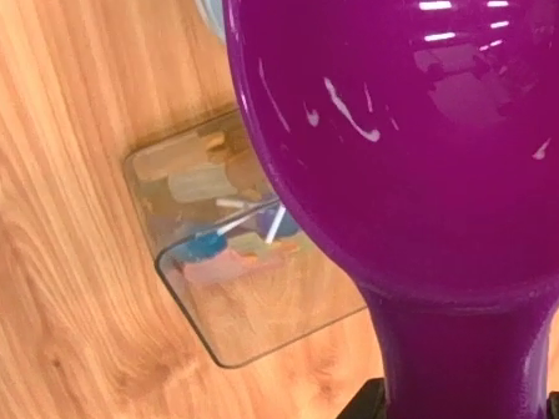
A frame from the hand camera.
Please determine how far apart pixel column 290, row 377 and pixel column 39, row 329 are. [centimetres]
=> 13.9 cm
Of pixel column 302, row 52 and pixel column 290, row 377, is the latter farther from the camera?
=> Yes
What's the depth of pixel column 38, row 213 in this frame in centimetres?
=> 34.6 cm
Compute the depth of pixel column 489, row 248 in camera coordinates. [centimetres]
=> 9.5 cm
